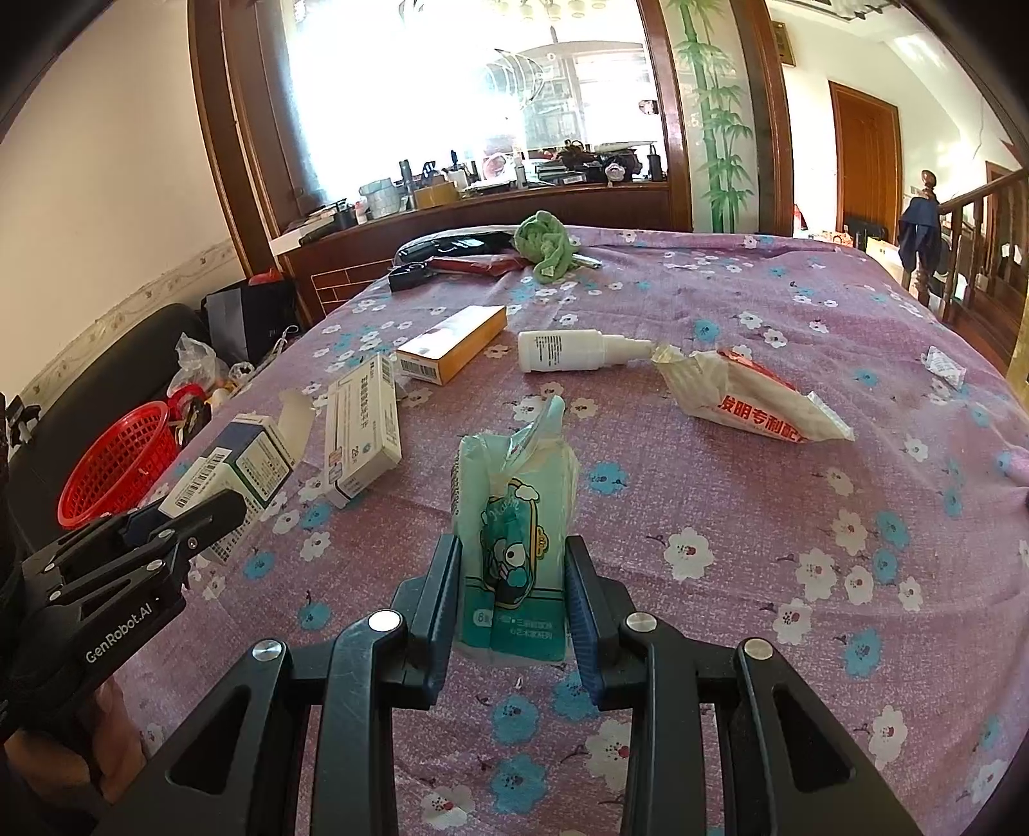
Approaching the crumpled white wrapper to sweep it apart from the white spray bottle seen at (579, 350): come at it from the left or right, in camera terms?
=> left
Would moving the crumpled white wrapper leftward in the camera view bring it horizontally closer to the white spray bottle seen at (579, 350)?
=> yes
